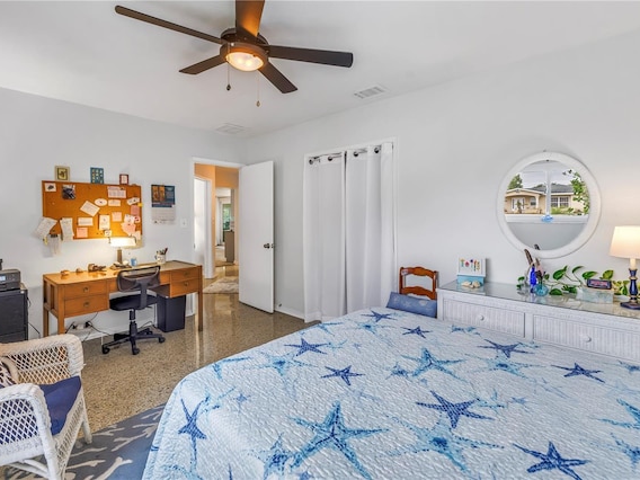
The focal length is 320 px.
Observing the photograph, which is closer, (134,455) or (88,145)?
(134,455)

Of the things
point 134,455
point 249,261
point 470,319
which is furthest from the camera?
point 249,261

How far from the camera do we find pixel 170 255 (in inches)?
167

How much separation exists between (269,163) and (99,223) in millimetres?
2118

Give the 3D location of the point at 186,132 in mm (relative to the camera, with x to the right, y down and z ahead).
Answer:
(-1760, -1424, 4290)

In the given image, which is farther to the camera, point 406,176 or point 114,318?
point 114,318

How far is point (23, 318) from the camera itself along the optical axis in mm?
2826

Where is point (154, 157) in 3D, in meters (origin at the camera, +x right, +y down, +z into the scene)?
(-2.05, -1.03, 4.04)

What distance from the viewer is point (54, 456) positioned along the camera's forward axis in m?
1.43

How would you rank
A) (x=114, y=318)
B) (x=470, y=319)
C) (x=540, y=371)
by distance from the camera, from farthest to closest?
(x=114, y=318)
(x=470, y=319)
(x=540, y=371)

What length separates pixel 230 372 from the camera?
57.9 inches

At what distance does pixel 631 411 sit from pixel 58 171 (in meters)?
4.64

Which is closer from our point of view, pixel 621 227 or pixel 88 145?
pixel 621 227

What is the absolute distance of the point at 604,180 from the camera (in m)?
2.23

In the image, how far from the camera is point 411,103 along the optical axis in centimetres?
315

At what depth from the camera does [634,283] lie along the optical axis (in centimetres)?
201

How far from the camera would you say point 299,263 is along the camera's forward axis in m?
4.33

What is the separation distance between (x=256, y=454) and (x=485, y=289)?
7.10 feet

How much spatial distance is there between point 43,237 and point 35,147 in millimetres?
899

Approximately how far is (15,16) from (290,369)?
2686 millimetres

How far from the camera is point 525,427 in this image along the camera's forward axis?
3.51 feet

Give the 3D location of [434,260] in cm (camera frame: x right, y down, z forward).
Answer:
(110, 20, 306)

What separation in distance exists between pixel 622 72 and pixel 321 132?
8.95 ft
